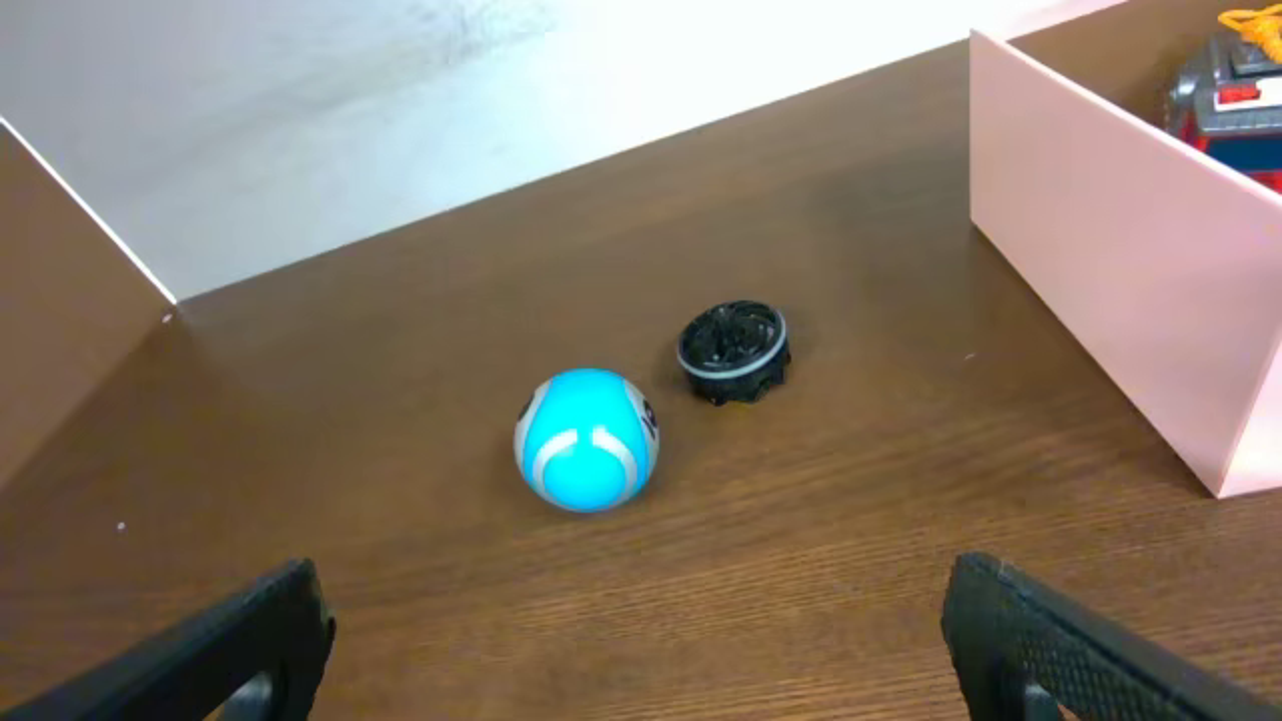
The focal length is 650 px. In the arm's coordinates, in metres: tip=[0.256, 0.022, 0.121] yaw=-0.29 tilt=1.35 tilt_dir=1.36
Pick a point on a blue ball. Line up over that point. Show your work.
Blue ball: at (585, 427)
Spot straight below the gripper: below the picture
Gap right in the picture ≈ -0.050 m
Gap up in the picture ≈ 0.125 m
Picture right, in the arm's axes = (cos(yaw), sin(yaw)) = (cos(-0.29), sin(-0.29)) = (0.958, -0.286)
Picture up, in the arm's axes = (-sin(yaw), cos(yaw)) = (0.286, 0.958)
Move = gap right · picture right + gap up · picture up = -0.050 · (0.958, -0.286) + 0.125 · (0.286, 0.958) = (-0.012, 0.134) m
Goal = tip + move = (0.256, 0.022) + (-0.012, 0.134) = (0.244, 0.156) m
Length of the move = √((-0.012)² + 0.134²) = 0.135 m
Lined up before the move (within 0.02 m)? 0.135 ≥ 0.02, so no
